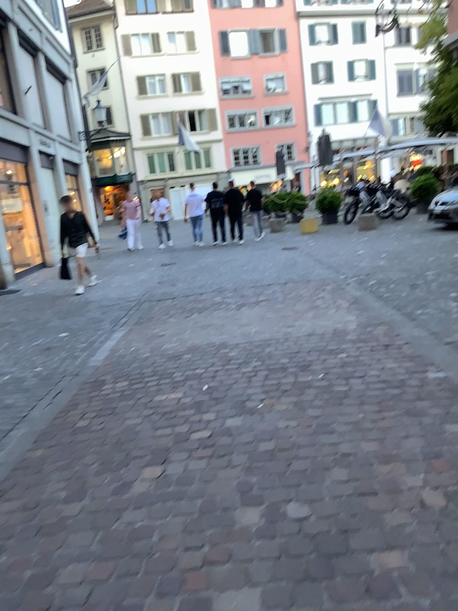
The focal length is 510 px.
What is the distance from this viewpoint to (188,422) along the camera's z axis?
2.94 metres

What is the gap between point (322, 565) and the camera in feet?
5.48

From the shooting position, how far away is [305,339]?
4.34 meters

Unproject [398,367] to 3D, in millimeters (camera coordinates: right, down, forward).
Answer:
(1170, 472, 3471)

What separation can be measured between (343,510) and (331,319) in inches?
120

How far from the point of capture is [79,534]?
202 centimetres

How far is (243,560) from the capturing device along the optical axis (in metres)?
1.74

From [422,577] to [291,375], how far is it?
1.98m

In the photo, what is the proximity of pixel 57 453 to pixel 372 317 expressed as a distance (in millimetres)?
3186

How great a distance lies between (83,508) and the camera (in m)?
2.20

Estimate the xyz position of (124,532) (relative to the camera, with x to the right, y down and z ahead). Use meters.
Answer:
(-0.41, 0.92, 1.99)

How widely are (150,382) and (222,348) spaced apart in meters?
0.81

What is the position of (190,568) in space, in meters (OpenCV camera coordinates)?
(-0.13, 0.92, 1.74)

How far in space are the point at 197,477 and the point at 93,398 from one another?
1.53m

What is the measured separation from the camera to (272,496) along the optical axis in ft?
6.86

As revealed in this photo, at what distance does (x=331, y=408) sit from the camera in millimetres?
2898

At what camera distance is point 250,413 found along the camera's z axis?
2.96 metres

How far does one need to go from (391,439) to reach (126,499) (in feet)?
4.19
